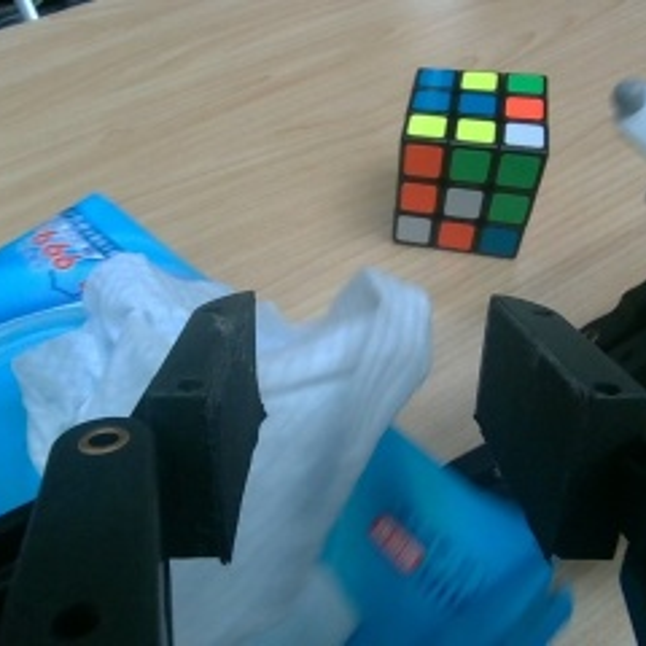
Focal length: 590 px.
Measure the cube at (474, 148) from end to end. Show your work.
Physical span ≈ 7.6 cm
Edge pixels: (464, 250), (482, 71)
Span in the image = √((482 - 464)² + (250 - 71)²) = 180 px
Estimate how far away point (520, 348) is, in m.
0.09
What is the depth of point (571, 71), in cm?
35.1
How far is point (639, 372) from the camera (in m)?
0.16
